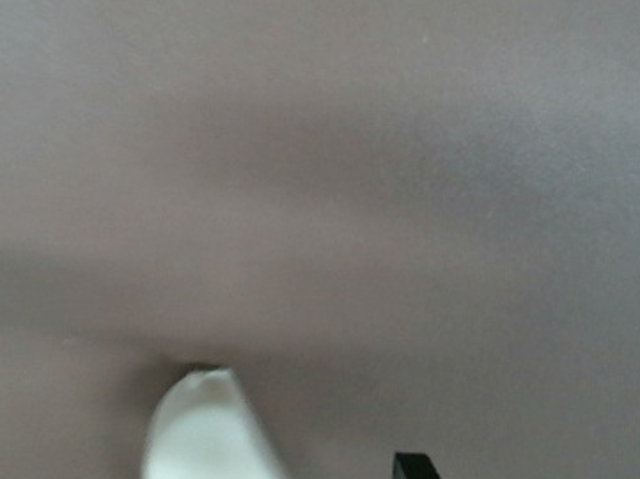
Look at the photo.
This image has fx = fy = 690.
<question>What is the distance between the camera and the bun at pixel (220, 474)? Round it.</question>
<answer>About 9in from the camera.</answer>
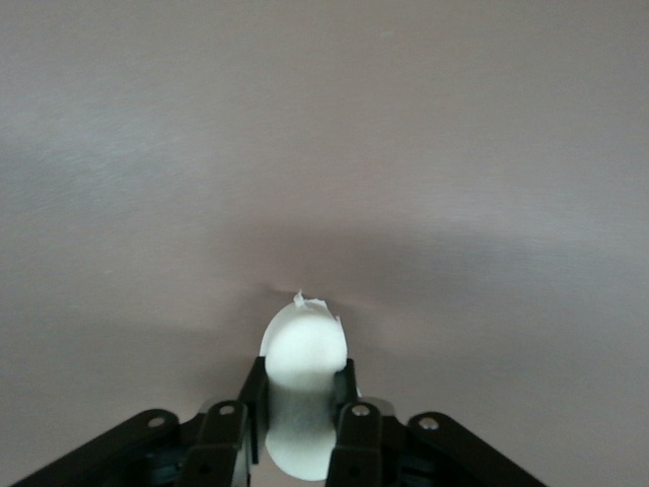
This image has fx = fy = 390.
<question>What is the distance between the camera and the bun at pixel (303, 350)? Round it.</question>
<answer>About 6in from the camera.</answer>
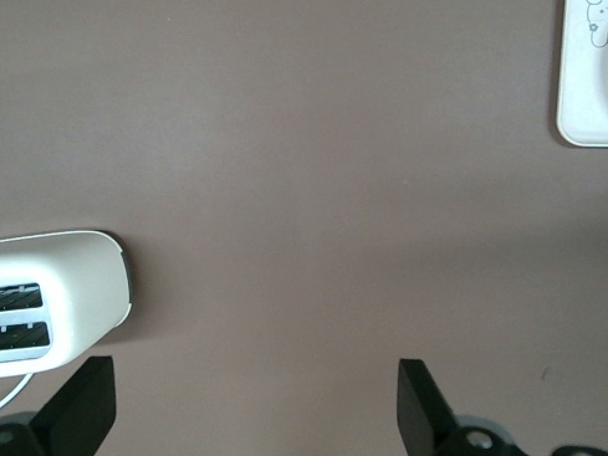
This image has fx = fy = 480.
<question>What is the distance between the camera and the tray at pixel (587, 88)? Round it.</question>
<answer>About 23in from the camera.</answer>
